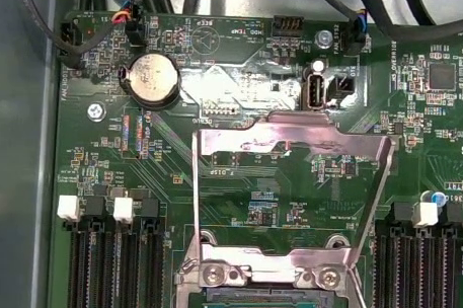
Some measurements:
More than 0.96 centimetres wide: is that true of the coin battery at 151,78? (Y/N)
Y

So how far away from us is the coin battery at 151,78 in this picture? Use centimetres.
16.3 centimetres

